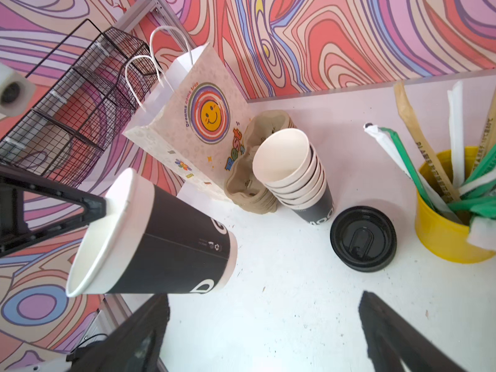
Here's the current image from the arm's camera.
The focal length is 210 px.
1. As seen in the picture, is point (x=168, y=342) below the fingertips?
Yes.
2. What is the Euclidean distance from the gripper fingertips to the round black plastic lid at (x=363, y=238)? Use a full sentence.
Right now, the round black plastic lid at (x=363, y=238) is 0.282 m from the gripper tips.
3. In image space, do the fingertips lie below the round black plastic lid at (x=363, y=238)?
Yes.
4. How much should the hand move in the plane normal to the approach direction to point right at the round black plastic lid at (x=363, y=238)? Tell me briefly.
You'd move 0.155 m right and 0.129 m down.
